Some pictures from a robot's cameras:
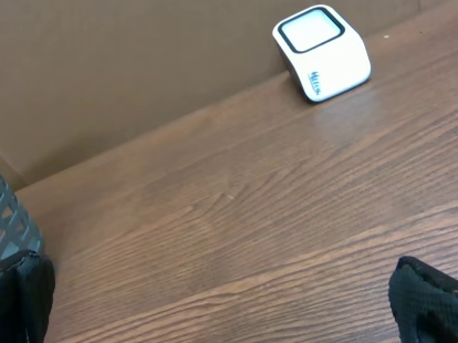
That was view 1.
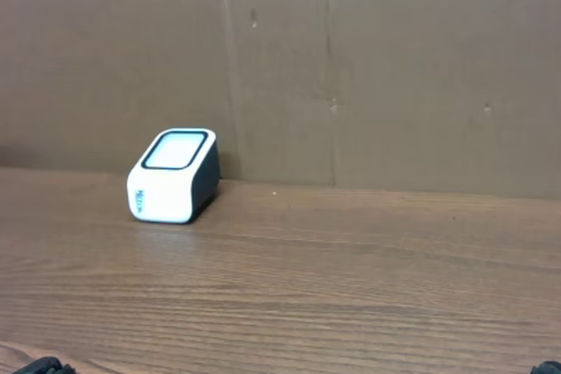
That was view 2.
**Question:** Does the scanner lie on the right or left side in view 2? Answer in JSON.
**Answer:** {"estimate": "left"}

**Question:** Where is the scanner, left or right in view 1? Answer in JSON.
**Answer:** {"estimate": "right"}

